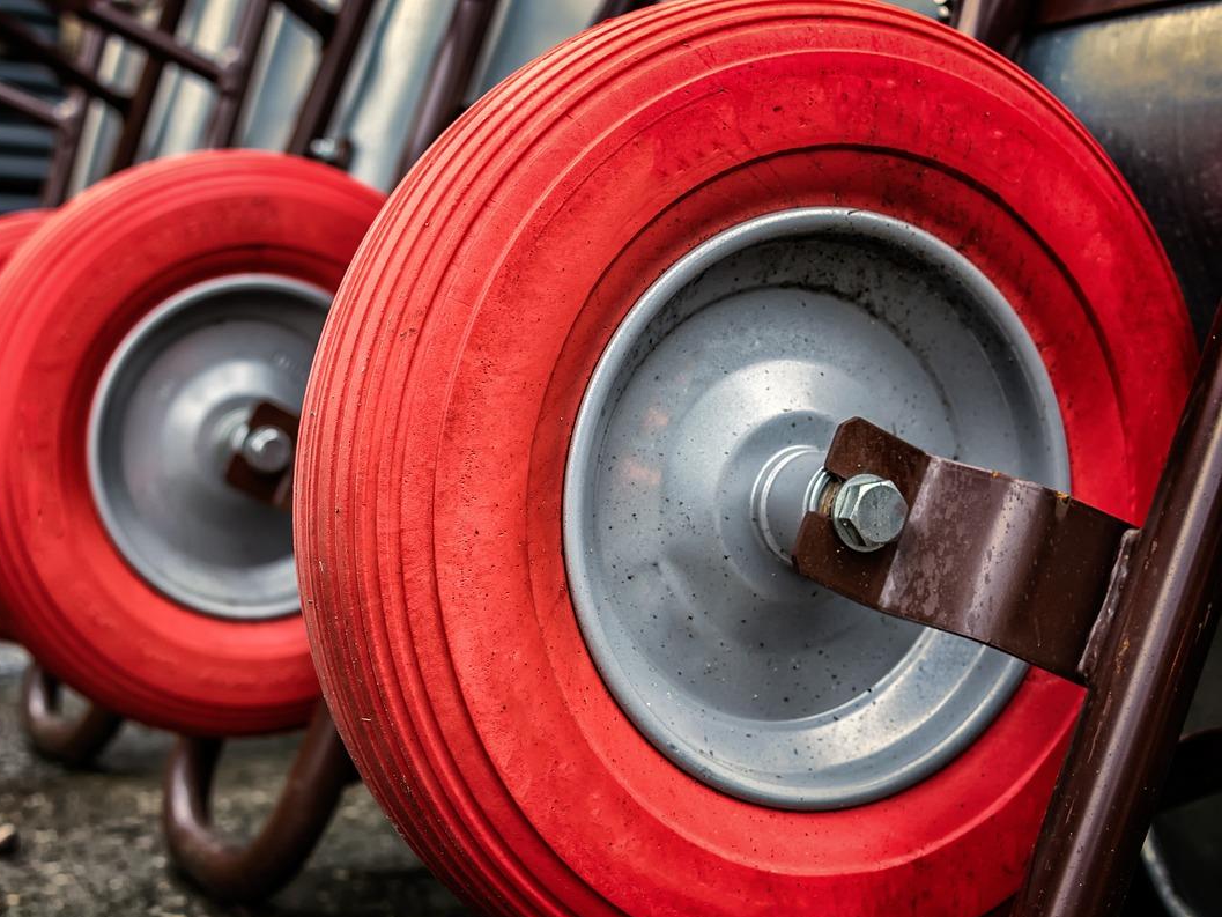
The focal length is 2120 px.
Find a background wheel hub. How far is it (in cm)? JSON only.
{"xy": [197, 441], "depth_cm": 136.0}
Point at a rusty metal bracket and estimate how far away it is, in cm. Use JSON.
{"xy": [971, 552], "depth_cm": 91.9}
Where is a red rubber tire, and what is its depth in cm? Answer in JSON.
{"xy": [50, 431], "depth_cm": 129.4}
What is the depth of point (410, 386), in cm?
88.1
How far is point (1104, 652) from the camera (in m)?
0.901
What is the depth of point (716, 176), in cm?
91.4
